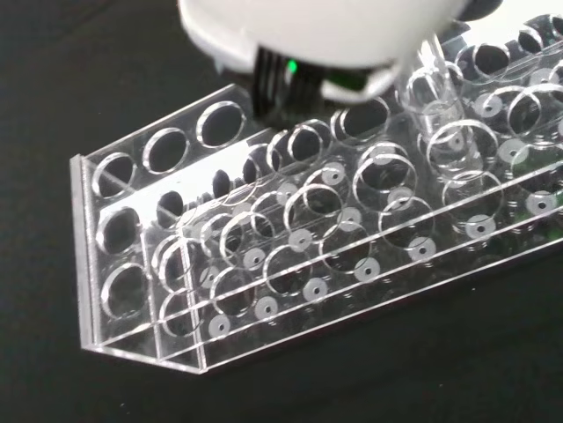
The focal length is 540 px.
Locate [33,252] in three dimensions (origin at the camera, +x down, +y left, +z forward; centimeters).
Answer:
(2.3, 14.4, 31.1)

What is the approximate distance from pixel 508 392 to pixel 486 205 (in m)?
0.069

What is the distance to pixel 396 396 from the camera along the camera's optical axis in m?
0.206

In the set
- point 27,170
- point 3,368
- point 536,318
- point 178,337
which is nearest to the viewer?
point 536,318

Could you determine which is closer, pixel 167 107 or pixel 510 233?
pixel 510 233

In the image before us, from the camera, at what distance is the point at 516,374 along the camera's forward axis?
19.3 cm

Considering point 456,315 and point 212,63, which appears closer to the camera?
point 456,315

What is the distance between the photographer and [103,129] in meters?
0.325

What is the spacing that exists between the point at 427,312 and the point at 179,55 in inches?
8.22

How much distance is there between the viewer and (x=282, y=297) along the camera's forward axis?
0.231m

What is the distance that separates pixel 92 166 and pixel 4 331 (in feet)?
0.471

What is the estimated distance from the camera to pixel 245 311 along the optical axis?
23.6cm

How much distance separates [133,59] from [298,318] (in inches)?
7.95

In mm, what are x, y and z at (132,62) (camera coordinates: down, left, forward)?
(-93, 94, 336)

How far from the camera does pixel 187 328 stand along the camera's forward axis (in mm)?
236

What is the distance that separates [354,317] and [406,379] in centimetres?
3.1

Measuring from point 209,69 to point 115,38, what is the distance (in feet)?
0.279

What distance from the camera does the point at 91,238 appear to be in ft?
0.645

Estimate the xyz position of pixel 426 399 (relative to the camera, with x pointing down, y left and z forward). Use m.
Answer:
(0.070, -0.053, 0.202)

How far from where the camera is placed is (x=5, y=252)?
0.320 m

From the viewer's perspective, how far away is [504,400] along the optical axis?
192 millimetres

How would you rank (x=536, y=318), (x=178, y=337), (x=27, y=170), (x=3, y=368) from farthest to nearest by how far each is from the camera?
(x=27, y=170) > (x=3, y=368) > (x=178, y=337) > (x=536, y=318)

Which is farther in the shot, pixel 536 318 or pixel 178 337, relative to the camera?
pixel 178 337
